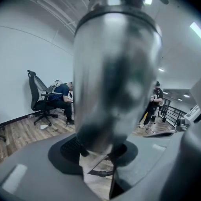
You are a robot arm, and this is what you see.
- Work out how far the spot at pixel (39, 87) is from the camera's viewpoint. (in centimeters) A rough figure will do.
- ~85 centimeters
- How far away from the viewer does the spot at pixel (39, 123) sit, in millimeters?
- ~911 millimeters
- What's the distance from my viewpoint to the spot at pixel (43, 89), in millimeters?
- ~911 millimeters
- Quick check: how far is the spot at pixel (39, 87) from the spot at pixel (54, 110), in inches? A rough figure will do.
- ~42 inches
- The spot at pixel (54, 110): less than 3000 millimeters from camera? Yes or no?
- yes
